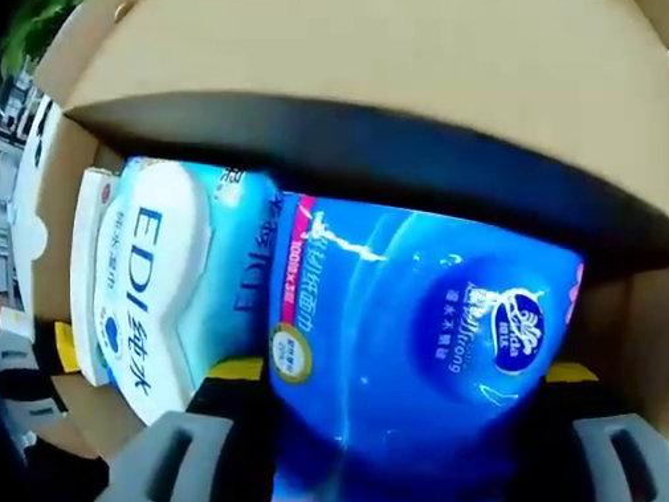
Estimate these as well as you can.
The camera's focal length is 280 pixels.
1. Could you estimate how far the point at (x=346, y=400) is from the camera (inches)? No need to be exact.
3 in.
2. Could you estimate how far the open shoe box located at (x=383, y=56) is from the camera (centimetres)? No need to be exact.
The open shoe box located at (x=383, y=56) sits about 4 cm away.
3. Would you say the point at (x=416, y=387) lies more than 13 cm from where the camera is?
no
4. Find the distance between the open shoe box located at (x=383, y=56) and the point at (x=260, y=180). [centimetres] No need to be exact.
6 cm
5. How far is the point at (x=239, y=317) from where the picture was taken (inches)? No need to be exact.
It's 3 in away.
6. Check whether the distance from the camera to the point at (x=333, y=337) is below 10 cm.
yes
